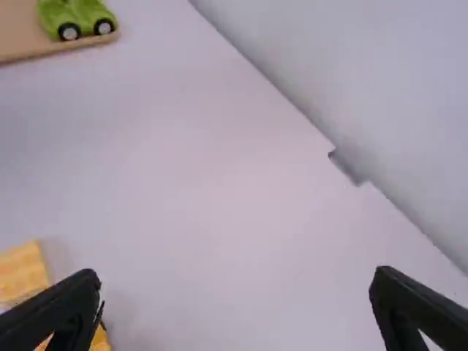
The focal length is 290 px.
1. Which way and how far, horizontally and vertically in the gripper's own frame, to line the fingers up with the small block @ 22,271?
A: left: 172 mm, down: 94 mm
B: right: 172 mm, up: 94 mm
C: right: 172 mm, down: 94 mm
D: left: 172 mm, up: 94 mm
A
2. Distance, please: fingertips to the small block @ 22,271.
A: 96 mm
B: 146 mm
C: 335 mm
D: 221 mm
D
